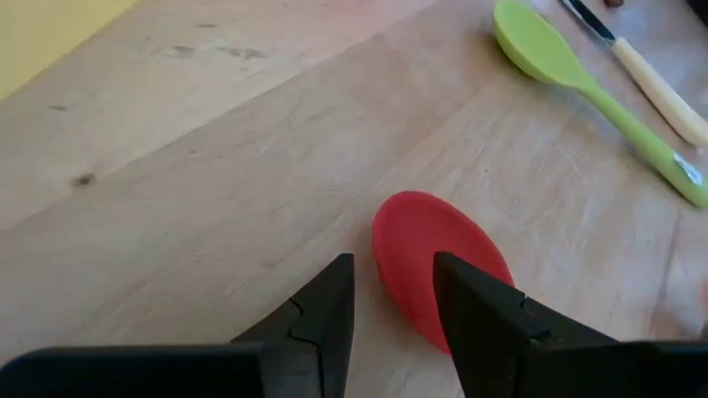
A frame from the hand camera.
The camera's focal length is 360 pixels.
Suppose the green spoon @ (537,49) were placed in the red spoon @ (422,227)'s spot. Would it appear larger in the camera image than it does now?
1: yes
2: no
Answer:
1
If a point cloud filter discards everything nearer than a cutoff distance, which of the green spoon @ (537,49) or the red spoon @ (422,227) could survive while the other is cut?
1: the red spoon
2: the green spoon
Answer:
2
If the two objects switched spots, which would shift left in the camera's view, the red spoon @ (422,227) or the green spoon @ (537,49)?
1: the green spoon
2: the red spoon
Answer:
1
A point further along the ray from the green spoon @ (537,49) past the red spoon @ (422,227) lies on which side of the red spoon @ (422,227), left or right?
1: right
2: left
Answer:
2
